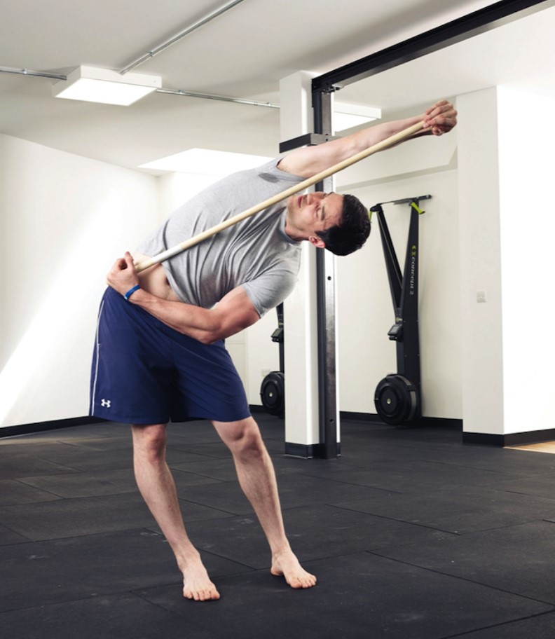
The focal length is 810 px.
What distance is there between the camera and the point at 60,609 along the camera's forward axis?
2318 millimetres

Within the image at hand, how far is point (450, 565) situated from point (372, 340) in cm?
511

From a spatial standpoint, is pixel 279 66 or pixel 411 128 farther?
pixel 279 66

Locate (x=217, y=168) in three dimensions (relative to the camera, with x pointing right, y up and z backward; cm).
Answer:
(-64, 161, -862)

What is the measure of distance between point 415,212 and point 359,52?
2386 mm

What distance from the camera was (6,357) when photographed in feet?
23.6

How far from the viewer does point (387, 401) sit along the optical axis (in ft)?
23.1

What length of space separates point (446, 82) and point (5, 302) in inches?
165

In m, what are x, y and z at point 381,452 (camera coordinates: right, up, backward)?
(0.73, -0.93, -5.64)

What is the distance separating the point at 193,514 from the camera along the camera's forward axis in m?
3.62

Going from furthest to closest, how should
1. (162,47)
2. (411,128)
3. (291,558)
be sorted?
(162,47)
(291,558)
(411,128)

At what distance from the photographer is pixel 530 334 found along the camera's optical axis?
19.8 ft

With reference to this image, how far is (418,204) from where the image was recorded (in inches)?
288

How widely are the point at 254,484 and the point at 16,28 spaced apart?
129 inches

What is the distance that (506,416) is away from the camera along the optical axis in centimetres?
583

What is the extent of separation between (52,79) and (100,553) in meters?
3.63

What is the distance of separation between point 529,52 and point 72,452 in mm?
4130

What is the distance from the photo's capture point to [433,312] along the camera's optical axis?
23.8ft

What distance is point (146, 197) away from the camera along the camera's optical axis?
8.81 meters

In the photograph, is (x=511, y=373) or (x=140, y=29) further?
(x=511, y=373)

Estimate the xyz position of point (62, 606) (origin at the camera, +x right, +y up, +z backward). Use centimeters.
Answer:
(-62, -83, -235)

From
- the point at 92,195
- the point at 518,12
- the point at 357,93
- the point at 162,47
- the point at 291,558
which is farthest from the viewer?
the point at 92,195

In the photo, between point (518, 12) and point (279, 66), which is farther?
point (279, 66)
